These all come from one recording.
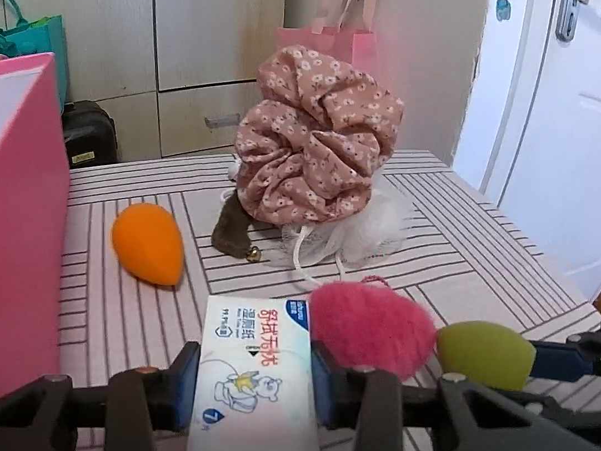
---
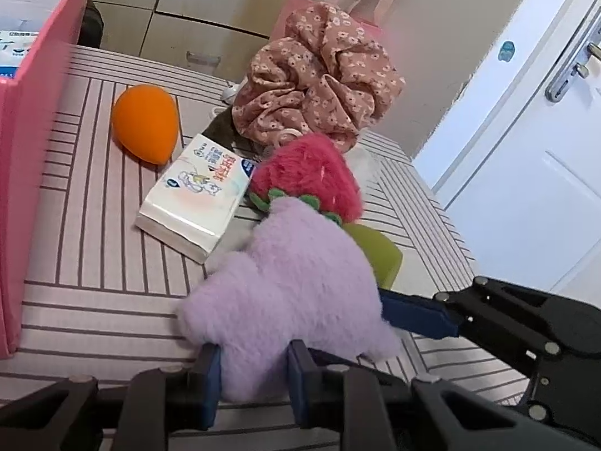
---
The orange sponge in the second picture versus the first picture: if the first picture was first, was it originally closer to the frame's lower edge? Yes.
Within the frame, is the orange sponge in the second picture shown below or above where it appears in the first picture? Above.
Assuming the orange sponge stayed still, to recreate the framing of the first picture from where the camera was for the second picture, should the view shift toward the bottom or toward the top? Toward the top.
